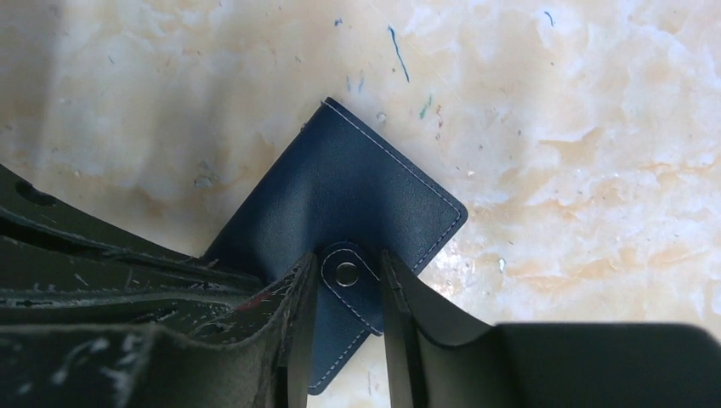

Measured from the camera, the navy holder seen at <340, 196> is 6.0 inches away.
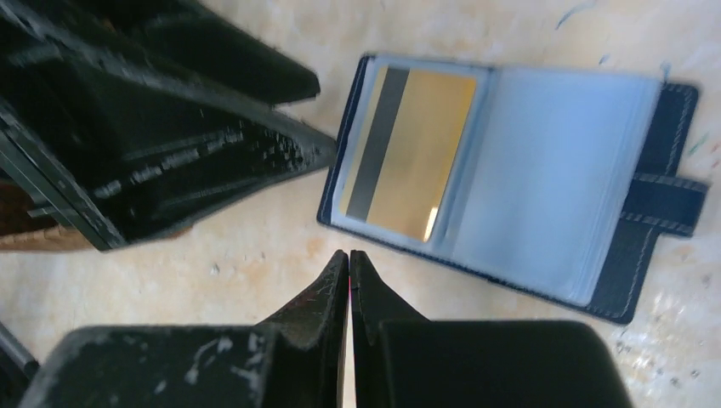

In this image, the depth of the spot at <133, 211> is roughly 4.8 inches.
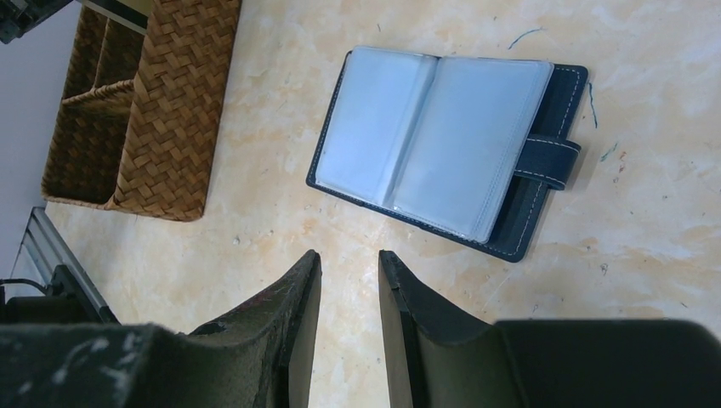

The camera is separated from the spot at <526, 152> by 7.0 inches.
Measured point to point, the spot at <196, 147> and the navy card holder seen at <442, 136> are 9.5 inches apart.
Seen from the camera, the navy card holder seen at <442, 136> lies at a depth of 8.1 inches.
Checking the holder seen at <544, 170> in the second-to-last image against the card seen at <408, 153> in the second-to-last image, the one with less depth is the holder.
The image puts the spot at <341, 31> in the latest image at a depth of 11.1 inches.
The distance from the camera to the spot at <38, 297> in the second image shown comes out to 14.2 inches.
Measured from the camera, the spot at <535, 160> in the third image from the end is 6.4 inches away.
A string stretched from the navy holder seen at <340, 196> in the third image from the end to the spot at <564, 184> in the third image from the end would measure 3.9 inches.
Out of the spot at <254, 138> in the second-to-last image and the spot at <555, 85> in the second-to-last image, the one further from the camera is the spot at <555, 85> in the second-to-last image.
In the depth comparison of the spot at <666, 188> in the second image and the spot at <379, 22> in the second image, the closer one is the spot at <666, 188> in the second image.
